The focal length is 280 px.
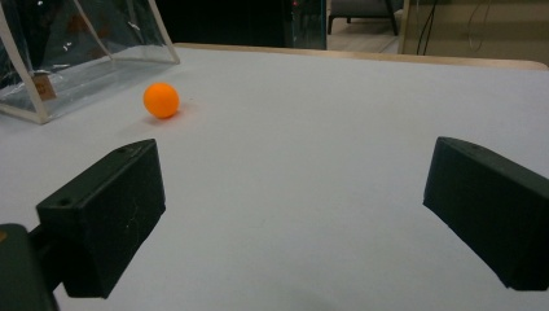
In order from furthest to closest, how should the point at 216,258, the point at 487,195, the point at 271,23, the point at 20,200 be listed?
the point at 271,23 > the point at 20,200 > the point at 216,258 > the point at 487,195

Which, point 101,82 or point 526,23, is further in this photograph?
point 526,23

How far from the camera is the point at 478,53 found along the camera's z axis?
124.6 centimetres

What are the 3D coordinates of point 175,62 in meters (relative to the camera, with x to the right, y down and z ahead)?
(-0.187, -0.178, 0.535)

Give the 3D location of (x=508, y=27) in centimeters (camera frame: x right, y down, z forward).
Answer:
(97.3, -53.2, 115.7)

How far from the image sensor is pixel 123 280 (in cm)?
16.1

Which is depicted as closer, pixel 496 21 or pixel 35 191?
pixel 35 191

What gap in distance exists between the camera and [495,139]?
212mm

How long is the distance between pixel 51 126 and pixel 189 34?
1.14m

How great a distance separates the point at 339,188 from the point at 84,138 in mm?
293

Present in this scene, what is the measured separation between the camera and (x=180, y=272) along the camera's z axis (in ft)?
0.53

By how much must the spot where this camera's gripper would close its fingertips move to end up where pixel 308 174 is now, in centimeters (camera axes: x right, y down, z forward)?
(1.7, 0.5, 9.8)

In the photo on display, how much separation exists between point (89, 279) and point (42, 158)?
1.011 ft

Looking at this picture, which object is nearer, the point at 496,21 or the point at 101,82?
the point at 101,82

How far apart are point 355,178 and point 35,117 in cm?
41.7

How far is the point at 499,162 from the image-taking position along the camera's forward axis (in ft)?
0.23

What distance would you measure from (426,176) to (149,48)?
1.793ft

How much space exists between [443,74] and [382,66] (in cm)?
7.6

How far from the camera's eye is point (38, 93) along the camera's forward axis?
0.36m

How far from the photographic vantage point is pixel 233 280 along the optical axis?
0.15 meters

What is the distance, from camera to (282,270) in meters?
0.15

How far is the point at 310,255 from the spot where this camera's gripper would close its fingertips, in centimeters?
6.7

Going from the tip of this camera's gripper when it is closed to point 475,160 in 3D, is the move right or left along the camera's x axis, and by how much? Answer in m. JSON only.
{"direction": "right", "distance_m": 0.044}

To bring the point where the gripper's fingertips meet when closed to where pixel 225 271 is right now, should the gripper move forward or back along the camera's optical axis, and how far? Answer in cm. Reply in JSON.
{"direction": "forward", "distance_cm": 4.5}

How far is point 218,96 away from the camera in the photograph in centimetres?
36.9

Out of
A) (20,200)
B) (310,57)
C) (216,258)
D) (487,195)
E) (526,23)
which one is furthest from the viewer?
(526,23)

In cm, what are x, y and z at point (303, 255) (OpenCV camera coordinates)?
(1.7, 5.6, 15.8)
